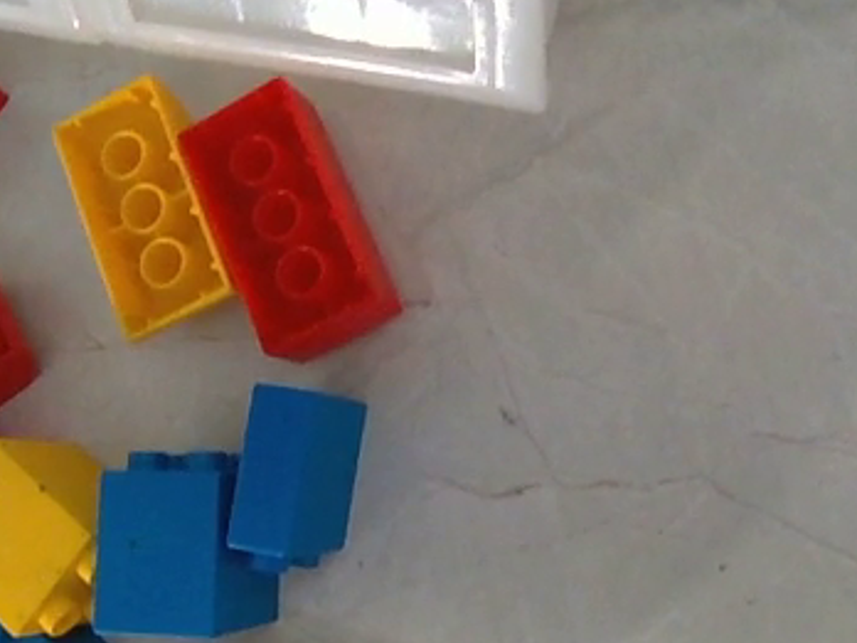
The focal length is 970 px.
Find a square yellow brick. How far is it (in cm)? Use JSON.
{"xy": [13, 528], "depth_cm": 23.3}
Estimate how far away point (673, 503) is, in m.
0.23
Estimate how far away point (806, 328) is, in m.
0.23
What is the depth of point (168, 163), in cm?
25.1
